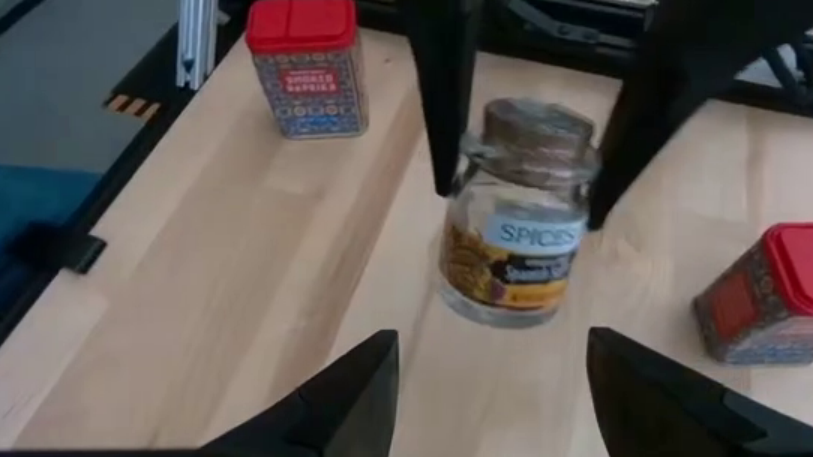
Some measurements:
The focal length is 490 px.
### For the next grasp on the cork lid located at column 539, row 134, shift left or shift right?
Right.

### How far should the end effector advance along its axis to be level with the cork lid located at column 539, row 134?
33 millimetres.

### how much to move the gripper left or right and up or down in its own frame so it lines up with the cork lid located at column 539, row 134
Right 14 millimetres, up 44 millimetres.

